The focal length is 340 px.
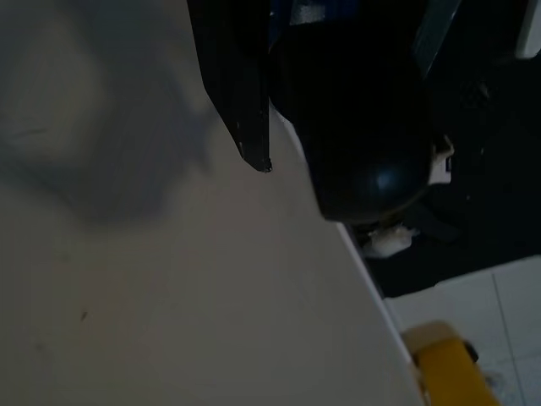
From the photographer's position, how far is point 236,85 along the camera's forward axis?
0.072m

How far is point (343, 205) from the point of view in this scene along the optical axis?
0.252 ft

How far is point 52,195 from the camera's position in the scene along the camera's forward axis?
143mm

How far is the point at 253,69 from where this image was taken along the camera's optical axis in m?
0.072

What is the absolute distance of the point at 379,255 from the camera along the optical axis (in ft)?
2.712

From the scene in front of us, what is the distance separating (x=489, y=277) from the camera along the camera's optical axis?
893 mm

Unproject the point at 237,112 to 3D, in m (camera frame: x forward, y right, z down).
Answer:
(0.077, -0.007, -0.023)

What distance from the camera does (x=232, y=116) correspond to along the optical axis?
0.080 m

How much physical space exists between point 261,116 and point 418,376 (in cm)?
112.5

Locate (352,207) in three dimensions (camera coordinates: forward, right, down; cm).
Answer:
(7.6, 1.9, 0.0)

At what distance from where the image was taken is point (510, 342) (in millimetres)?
1008

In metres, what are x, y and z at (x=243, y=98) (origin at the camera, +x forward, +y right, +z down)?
(0.073, -0.006, -0.024)

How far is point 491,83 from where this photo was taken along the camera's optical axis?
0.662 metres
